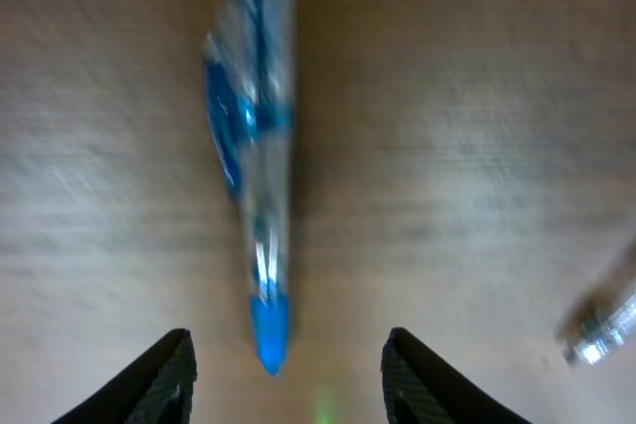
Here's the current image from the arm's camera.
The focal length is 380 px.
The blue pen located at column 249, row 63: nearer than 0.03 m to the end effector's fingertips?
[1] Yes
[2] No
[2] No

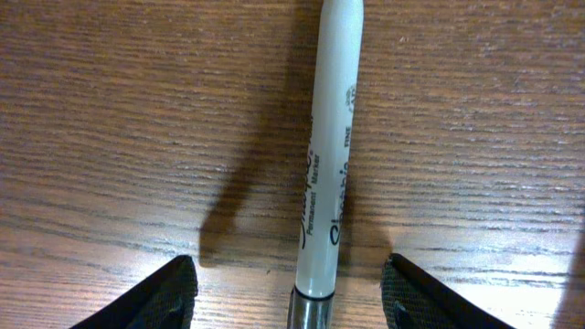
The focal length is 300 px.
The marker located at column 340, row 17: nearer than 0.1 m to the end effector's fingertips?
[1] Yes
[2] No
[1] Yes

